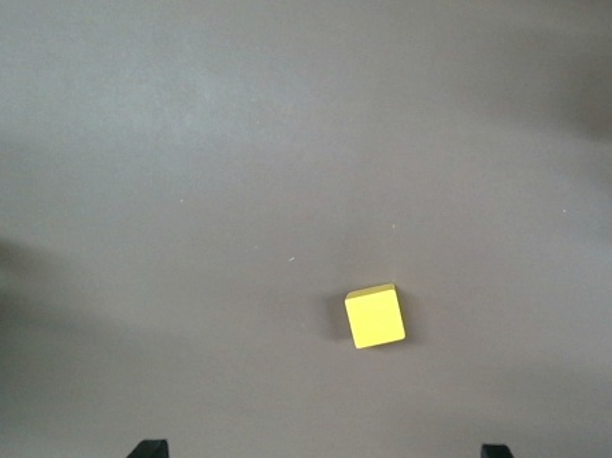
grip width for the block:
0.05 m.
estimated depth of the block:
0.51 m.
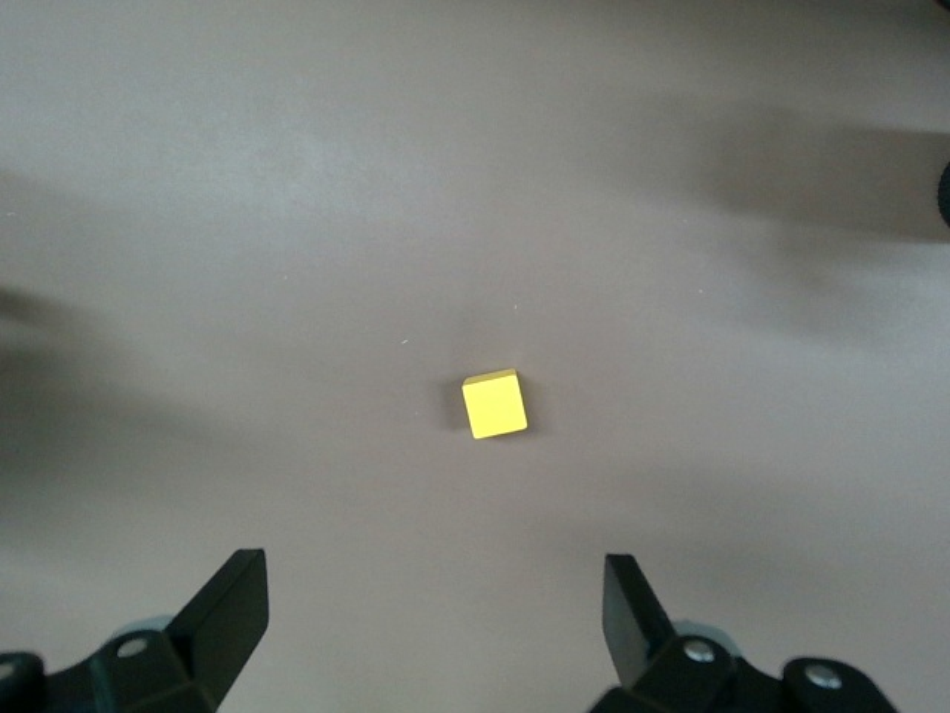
estimated depth of the block:
0.51 m.
